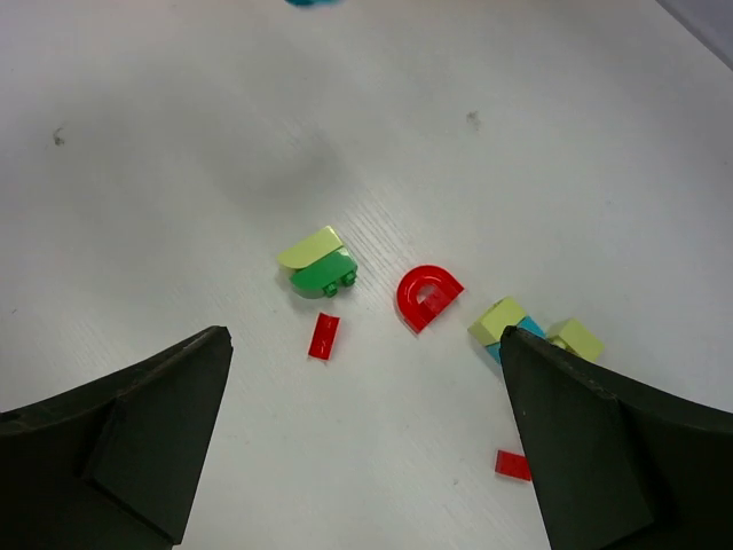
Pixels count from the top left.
Point (274,111) is how far from the camera (m)? Just the number.
0.393

Report the depth value at point (363,425). Give it in m. Just the number.
0.329

the depth at point (325,460) (m)? Just the number.
0.321

How far into the scene is point (449,421), counting from the camera (m)? Just the number.
0.335

Find the distance between point (190,523) and the camera. Give it in m. Just the number.
0.304

What's the depth of point (490,375) in this frame (m)? Just the number.
0.346

Could you estimate how far point (274,363) is from the camera (m)? Just the number.
0.336

